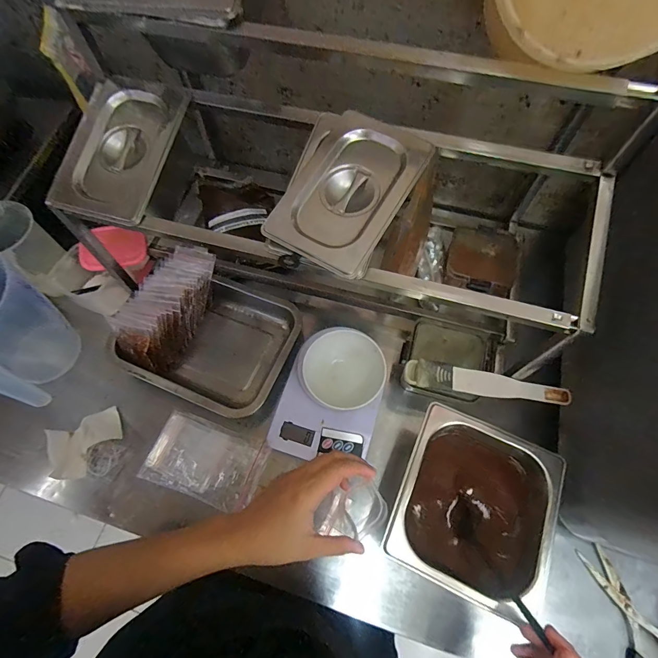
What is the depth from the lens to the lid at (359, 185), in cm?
38.1
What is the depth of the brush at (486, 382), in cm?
47.7
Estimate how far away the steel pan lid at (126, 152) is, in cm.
42.7
